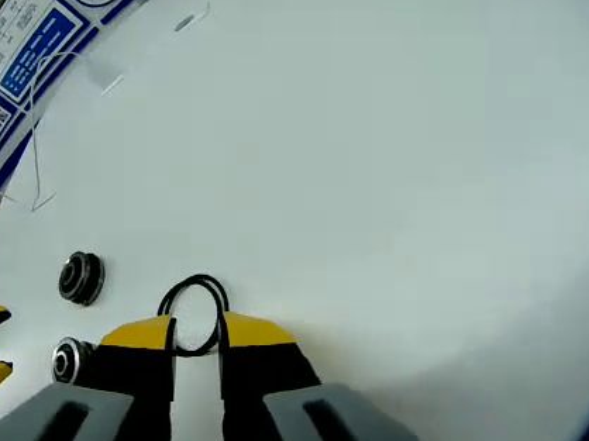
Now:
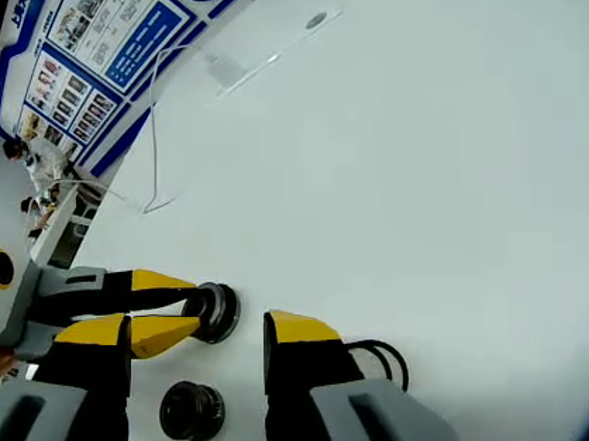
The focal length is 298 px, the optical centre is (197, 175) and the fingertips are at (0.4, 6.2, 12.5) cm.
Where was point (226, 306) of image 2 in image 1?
[91, 271]
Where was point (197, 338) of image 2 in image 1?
[70, 300]
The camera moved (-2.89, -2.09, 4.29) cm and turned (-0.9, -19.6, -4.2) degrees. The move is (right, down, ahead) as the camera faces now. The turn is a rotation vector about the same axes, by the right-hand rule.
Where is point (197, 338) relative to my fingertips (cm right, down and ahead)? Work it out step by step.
Same point in image 1: (70, 300)
Lens distortion: large, but it has little effect on this depth
Without the rotation = (70, 300) rotated by (0.9, 19.6, 4.2) degrees = (172, 279)
Disparity in y = 279 - 338 = -59 px
Pixels from centre = 279 - 175 = 104 px
Depth = (focal length × move down - pixels from centre × move ahead) / disparity = (298 × (-2.09) - 104 × 4.29) / (-59) = (-622.82 - 446.16) / (-59) = -1068.98 / (-59) = 18.1 cm
Right of the camera ≈ 0.0 cm
Down from the camera ≈ 11.1 cm
From the fingertips = (right, down, depth) - fingertips = (0.0, 11.1, 18.1) - (0.4, 6.2, 12.5) = (-0.4, 4.9, 5.6) cm
Would closing now pinch that exact spot? no
